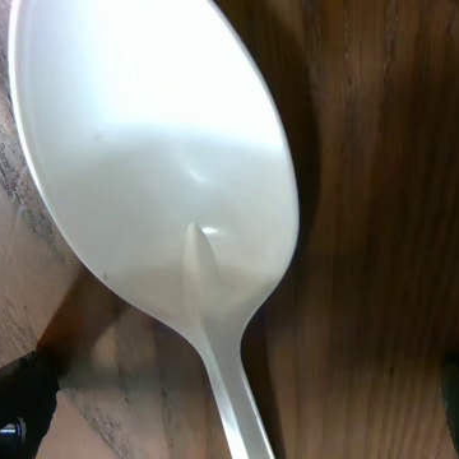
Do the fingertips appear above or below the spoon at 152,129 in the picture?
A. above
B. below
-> B.
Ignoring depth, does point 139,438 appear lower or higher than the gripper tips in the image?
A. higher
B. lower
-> B.
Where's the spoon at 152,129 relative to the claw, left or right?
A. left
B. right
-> A.
